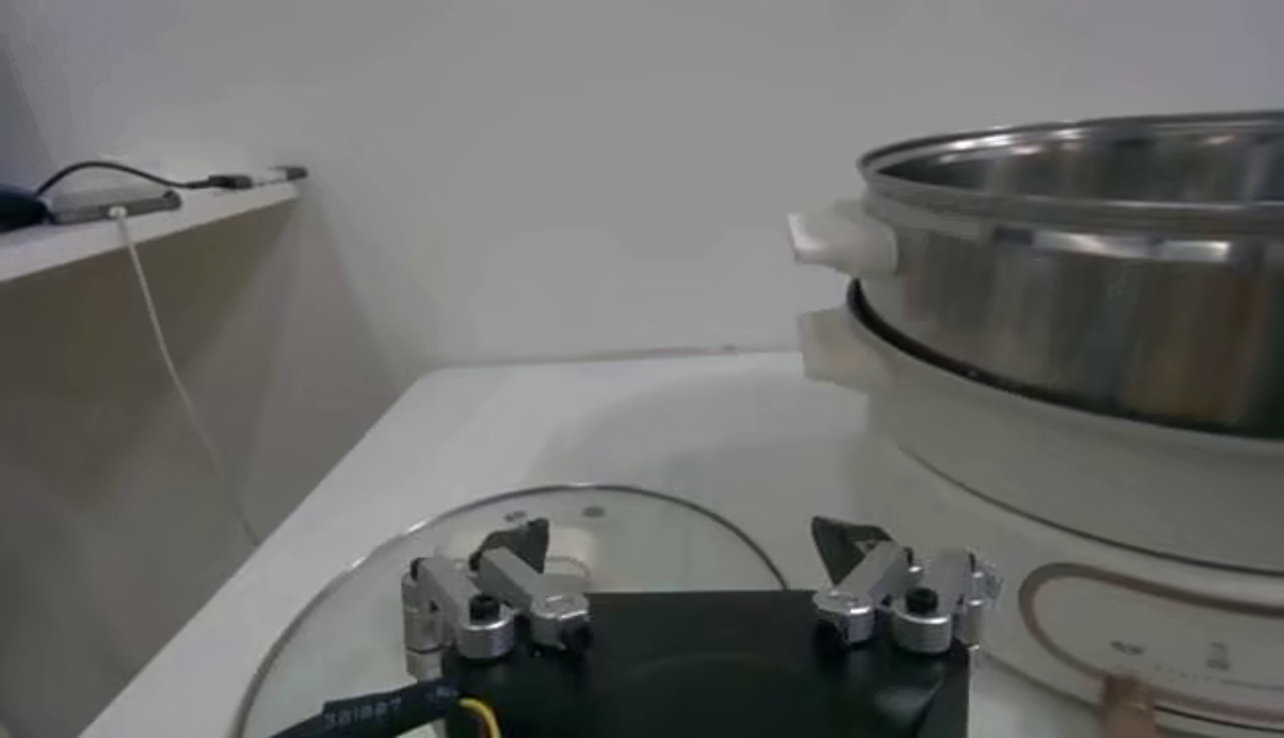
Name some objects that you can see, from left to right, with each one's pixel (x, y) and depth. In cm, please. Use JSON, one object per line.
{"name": "white shelf", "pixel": [45, 247], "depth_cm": 41.4}
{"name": "gray power bank", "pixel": [95, 205], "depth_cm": 47.6}
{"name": "white cable", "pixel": [119, 215], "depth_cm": 46.4}
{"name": "glass lid", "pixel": [348, 640], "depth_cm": 36.1}
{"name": "stainless steel steamer pot", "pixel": [1130, 267], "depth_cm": 20.7}
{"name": "white electric cooker", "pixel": [1154, 554], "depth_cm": 24.3}

